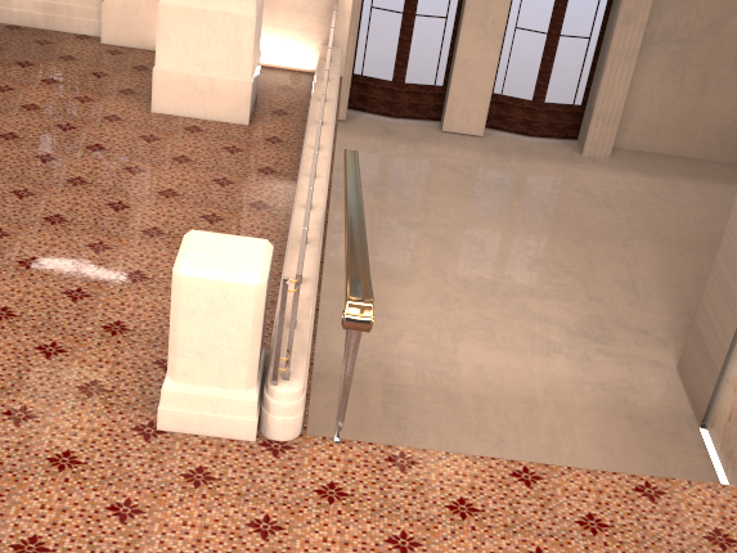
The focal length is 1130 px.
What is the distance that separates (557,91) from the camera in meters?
17.0

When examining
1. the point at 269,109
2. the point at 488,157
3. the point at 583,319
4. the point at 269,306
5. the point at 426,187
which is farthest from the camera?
the point at 488,157

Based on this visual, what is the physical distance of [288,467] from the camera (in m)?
4.89

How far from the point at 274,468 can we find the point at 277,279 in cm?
168

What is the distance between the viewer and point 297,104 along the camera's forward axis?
344 inches

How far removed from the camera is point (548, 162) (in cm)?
1655

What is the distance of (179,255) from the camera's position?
477cm

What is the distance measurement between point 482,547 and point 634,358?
7.80m

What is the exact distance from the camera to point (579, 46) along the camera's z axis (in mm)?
16675

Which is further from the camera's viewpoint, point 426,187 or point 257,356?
point 426,187

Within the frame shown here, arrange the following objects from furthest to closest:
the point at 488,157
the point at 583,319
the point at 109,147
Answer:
1. the point at 488,157
2. the point at 583,319
3. the point at 109,147

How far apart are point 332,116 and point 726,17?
1049 centimetres

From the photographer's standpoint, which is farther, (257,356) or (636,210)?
(636,210)

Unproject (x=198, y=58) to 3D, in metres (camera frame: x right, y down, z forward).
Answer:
(-1.18, -1.51, 8.02)

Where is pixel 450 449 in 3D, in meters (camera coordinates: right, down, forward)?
(0.74, 1.56, 10.16)

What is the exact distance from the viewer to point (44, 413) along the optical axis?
16.3ft

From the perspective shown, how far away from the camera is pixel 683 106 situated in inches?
677

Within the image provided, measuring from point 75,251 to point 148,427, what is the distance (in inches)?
65.3

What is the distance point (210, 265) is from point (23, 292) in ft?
5.28

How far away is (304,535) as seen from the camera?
14.8 feet

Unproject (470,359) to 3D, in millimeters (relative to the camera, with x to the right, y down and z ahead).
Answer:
(1037, 850, 11547)

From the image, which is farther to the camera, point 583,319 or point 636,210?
point 636,210

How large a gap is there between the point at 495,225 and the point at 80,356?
9569 mm
